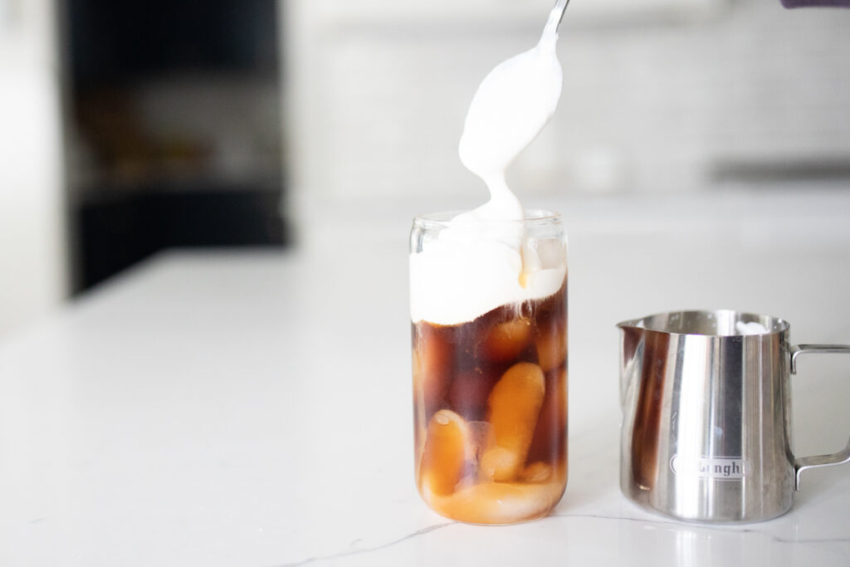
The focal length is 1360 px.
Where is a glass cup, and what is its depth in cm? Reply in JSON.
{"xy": [489, 366], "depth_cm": 59.0}
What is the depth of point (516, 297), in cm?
58.5
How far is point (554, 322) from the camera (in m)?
0.60
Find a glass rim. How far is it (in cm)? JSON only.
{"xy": [451, 216], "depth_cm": 62.2}
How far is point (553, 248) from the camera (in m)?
0.59
